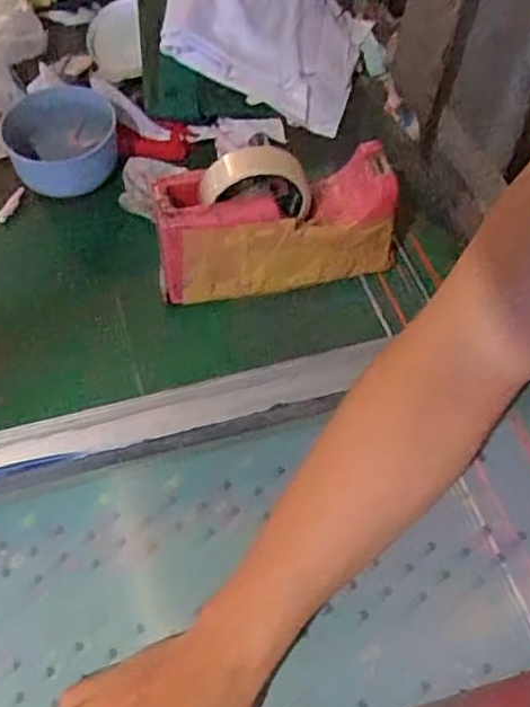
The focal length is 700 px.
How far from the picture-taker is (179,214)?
1.808 feet

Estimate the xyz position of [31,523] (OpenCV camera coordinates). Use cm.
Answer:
(-17.4, 12.7, 50.8)

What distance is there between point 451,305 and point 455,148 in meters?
0.444

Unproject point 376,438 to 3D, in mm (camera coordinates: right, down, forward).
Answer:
(66, 51, 427)

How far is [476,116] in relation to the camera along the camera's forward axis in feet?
2.568

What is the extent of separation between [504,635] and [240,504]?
7.86 inches

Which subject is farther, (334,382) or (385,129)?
(385,129)

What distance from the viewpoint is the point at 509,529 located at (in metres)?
0.515

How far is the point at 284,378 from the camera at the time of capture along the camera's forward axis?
553 millimetres

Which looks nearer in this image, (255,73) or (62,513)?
(62,513)

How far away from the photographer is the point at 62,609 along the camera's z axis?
18.86 inches

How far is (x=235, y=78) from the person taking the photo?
713 millimetres

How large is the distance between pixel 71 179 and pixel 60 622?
40.4 cm

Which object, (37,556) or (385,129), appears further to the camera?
(385,129)

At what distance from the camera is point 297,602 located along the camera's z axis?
42.4cm

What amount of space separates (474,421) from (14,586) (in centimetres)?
33.3

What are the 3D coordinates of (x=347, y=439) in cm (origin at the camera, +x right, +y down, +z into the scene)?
(5.1, 5.3, 43.9)

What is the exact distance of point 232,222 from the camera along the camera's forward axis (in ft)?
1.828

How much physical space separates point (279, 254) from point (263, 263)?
15mm

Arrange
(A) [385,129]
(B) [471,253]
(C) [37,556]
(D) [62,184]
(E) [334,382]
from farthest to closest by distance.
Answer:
(A) [385,129]
(D) [62,184]
(E) [334,382]
(C) [37,556]
(B) [471,253]

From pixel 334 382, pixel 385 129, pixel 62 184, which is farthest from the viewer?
pixel 385 129

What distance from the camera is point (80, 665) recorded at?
459 mm

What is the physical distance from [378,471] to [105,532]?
21.2 cm
